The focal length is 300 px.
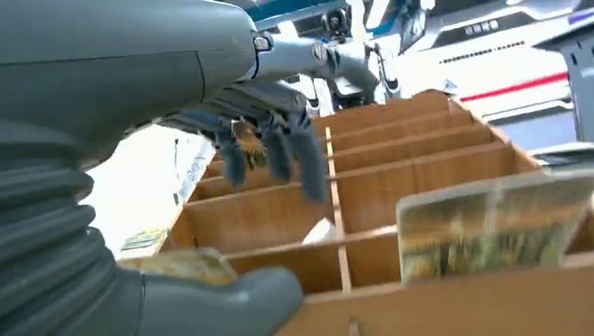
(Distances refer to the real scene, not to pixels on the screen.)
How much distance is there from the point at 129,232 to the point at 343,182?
0.479m

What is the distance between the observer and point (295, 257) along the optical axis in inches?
4.55

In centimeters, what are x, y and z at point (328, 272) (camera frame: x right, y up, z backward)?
(0.9, -3.8, -11.5)

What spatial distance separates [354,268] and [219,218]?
8.8 cm

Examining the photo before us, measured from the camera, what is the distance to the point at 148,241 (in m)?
0.494

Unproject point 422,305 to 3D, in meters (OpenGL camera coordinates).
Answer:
(0.033, -0.038, -0.085)

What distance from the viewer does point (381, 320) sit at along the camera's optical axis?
0.088m

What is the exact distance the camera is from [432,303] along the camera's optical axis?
8.4cm

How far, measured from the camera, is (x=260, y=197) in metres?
0.163

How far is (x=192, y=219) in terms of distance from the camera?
0.173m

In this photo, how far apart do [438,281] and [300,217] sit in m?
0.088

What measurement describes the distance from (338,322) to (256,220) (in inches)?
3.39

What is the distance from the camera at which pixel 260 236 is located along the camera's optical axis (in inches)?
6.58

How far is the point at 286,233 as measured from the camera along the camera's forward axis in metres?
0.165

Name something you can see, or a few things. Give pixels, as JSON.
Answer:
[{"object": "card", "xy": [490, 224]}]
